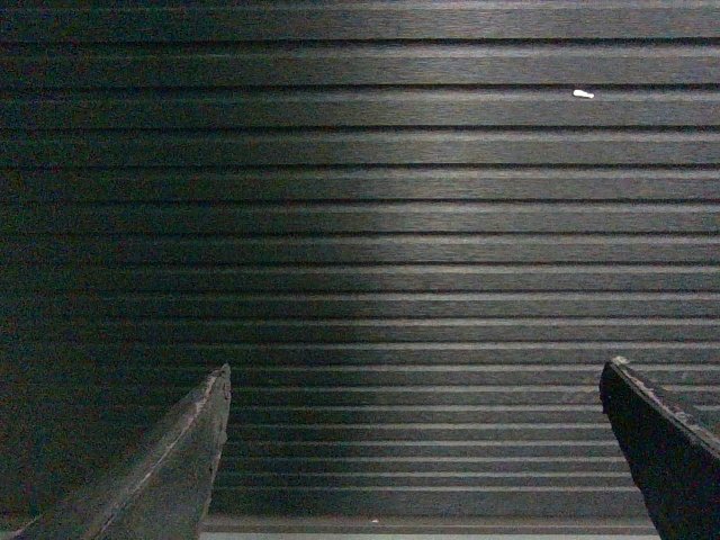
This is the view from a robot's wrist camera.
the panel near (371, 225) z-depth (millimeters) = 287
deeper of the point at (84, 304) and the small white fleck near (584, 93) = point at (84, 304)
more distant of the point at (362, 74) / the point at (560, 460) = point at (560, 460)
lens-to-point at (165, 165) distance (millimeters) = 268
dist the panel near (371, 225) to the small white fleck near (584, 93) (millimeters) = 141
depth to the point at (285, 64) (millimeters) = 242
real distance the point at (285, 64) to the point at (444, 143) (millimeters) = 98
line length the point at (84, 304) to the point at (362, 74) (millimeters) = 246
